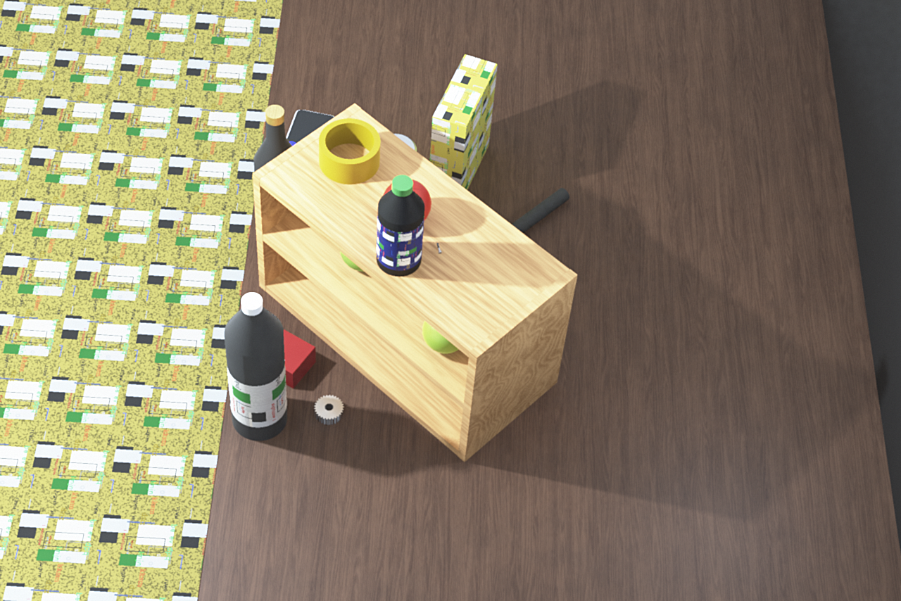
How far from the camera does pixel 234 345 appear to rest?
2.43 metres

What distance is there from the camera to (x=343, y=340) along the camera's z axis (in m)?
2.72

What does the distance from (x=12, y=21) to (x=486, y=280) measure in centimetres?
237.7

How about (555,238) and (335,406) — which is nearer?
(335,406)

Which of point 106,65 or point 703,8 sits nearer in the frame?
point 703,8

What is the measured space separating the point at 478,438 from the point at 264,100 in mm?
1894

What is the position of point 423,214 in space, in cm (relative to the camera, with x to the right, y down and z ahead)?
(-3.9, -12.3, 238.4)

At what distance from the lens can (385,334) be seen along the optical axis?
256.5cm

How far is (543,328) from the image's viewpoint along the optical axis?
98.95 inches

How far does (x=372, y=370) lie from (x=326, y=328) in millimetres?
114

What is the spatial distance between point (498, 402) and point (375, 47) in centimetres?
90.0

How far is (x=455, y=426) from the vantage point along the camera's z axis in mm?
2633

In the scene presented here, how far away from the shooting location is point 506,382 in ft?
8.32

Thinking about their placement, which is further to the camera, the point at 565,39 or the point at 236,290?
the point at 236,290

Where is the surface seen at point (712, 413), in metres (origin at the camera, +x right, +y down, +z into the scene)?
(0.426, 0.184, 2.693)

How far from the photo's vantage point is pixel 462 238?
98.93 inches

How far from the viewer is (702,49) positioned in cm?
320.0
